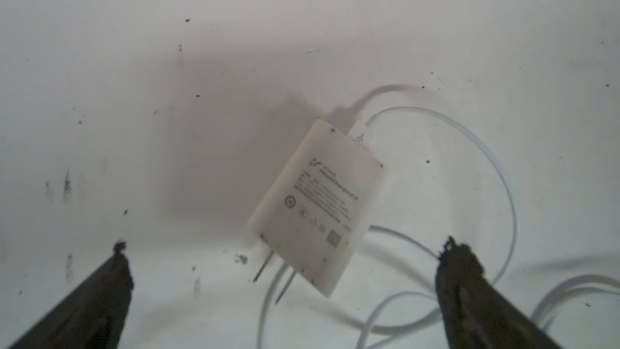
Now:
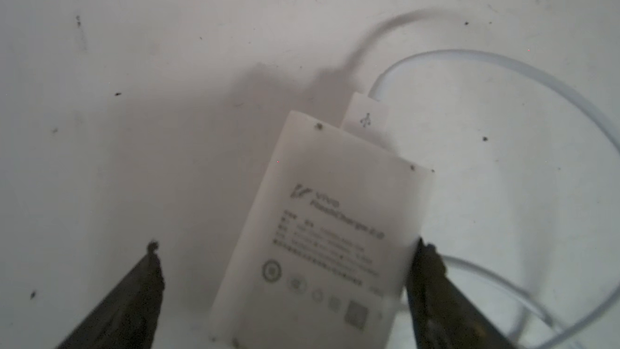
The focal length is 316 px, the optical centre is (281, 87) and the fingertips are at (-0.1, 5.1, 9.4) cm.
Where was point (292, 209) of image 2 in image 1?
[308, 171]
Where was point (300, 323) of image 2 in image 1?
[301, 235]
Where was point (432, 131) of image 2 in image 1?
[399, 152]
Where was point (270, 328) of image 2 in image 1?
[283, 232]
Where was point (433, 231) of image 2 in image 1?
[391, 216]
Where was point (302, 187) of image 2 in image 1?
[316, 160]
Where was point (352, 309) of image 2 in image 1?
[331, 234]
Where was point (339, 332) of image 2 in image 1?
[322, 245]
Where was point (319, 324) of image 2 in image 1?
[311, 237]
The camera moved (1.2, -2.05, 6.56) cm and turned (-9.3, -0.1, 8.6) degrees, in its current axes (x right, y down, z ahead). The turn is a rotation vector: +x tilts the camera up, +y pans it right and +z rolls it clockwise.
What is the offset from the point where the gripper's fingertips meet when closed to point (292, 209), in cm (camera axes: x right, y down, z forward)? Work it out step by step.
Match in image 1: (308, 171)
Lens distortion: small
Without the rotation = (308, 171) rotated by (9.3, 0.1, -8.6) degrees = (316, 113)
Shift in y = 113 - 209 = -96 px
Pixels from centre = 113 - 87 = 26 px
Depth = (focal length * move down - pixels from centre * move ahead) / shift = (316 * (-2.05) - 26 * 6.56) / (-96) = (-647.8 - 170.56) / (-96) = -818.36 / (-96) = 8.5 cm
Right of the camera: about 0.3 cm
Down from the camera: about 3.1 cm
Offset = (right, down, depth) - fingertips = (0.3, 3.1, 8.5) - (-0.1, 5.1, 9.4) = (0.4, -2.0, -0.9) cm
Would the fingertips close on that exact spot? no
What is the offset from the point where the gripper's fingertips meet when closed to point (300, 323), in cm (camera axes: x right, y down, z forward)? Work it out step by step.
Match in image 1: (301, 235)
Lens distortion: small
Without the rotation = (301, 235) rotated by (9.3, 0.1, -8.6) degrees = (317, 172)
Shift in y = 172 - 323 = -151 px
Pixels from centre = 172 - 87 = 85 px
Depth = (focal length * move down - pixels from centre * move ahead) / shift = (316 * (-2.05) - 85 * 6.56) / (-151) = (-647.8 - 557.6) / (-151) = -1205.4 / (-151) = 8.0 cm
Right of the camera: about 0.5 cm
Down from the camera: about 5.6 cm
Offset = (right, down, depth) - fingertips = (0.5, 5.6, 8.0) - (-0.1, 5.1, 9.4) = (0.6, 0.5, -1.4) cm
Would the fingertips close on that exact spot? yes
